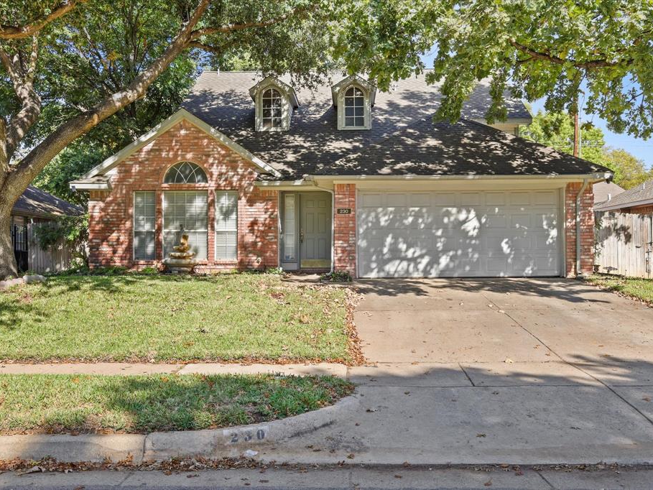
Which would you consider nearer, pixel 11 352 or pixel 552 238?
pixel 11 352

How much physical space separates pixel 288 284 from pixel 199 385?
256 inches

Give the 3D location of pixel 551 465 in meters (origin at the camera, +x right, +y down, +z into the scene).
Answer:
(1.82, 1.79, 4.03)

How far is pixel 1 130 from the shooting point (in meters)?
11.2

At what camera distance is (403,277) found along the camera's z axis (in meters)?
13.4

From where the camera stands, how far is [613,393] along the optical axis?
17.9 ft

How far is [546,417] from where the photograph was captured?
4.87 meters

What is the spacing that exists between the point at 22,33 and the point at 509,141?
12.0m

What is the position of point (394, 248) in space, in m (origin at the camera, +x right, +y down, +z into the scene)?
(1.82, 0.09, 13.42)

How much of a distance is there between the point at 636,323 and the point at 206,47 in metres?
12.6

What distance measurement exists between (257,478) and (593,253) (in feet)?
41.1

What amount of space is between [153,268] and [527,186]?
34.6ft

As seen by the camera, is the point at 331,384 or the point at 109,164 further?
the point at 109,164

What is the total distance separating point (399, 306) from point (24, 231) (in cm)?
1370

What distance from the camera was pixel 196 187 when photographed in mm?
14268

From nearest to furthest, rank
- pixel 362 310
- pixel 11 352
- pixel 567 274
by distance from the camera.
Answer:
pixel 11 352, pixel 362 310, pixel 567 274

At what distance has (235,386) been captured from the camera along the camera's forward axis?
5.32 metres

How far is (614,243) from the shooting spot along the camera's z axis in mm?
14495

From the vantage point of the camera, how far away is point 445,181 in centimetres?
1300

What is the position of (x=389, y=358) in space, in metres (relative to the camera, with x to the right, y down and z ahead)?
(0.89, 1.59, 7.02)

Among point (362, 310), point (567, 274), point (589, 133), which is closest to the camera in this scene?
point (362, 310)

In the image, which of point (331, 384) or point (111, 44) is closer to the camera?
point (331, 384)

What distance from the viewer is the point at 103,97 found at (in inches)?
762
